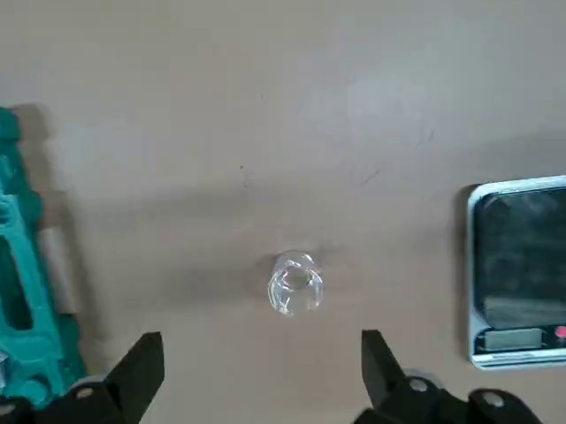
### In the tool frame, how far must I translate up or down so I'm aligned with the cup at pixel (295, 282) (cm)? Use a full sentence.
The gripper's vertical error to the cup at pixel (295, 282), expressed in its own frame, is 4.3 cm down.

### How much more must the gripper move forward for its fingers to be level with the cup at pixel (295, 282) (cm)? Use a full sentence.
To be level with the cup at pixel (295, 282), the gripper must still advance 20.7 cm.

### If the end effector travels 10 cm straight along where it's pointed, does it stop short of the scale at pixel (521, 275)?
yes

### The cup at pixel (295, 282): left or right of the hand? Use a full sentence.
Aligning the TCP with the cup at pixel (295, 282) requires a shift to the right.

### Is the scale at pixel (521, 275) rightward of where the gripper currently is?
yes

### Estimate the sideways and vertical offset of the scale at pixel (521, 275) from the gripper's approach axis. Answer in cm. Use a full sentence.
Aligning the claw with the scale at pixel (521, 275) in the end effector's frame takes 24.3 cm right and 2.8 cm down.

